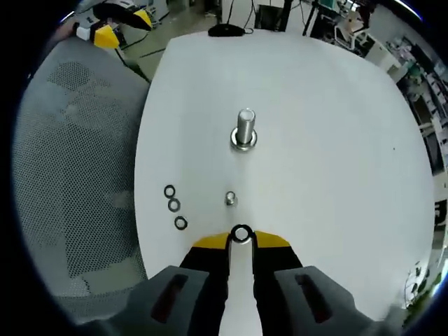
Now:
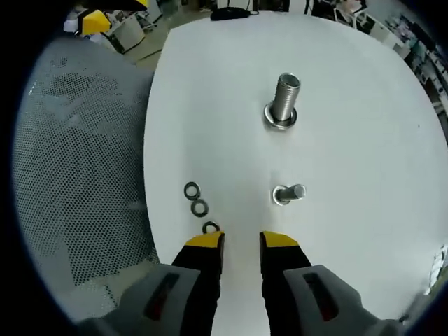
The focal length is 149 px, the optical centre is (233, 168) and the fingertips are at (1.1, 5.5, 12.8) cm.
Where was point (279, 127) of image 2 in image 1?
[241, 148]
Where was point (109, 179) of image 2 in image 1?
[103, 171]
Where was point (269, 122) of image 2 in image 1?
[234, 143]
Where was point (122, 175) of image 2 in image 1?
[114, 168]
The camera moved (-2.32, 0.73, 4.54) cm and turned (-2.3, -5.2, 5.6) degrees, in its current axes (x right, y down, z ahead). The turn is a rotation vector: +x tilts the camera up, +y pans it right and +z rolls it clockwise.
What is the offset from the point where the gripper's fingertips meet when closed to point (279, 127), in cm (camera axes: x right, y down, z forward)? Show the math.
In image 1: (241, 148)
Lens distortion: too large to triangulate
Depth ≈ 14.7 cm
Right of the camera ≈ 4.8 cm
Down from the camera ≈ -4.3 cm
From the fingertips = (right, down, depth) - fingertips = (4.8, -4.3, 14.7) - (1.1, 5.5, 12.8) = (3.7, -9.8, 1.9) cm
Between the fingers? no
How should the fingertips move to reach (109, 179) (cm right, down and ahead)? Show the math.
In image 1: (103, 171)
Lens distortion: too large to triangulate
Depth ≈ 14.7 cm
Right of the camera ≈ -16.7 cm
Down from the camera ≈ 1.6 cm
From the fingertips = (right, down, depth) - fingertips = (-16.7, 1.6, 14.7) - (1.1, 5.5, 12.8) = (-17.8, -3.9, 1.9) cm
Between the fingers? no
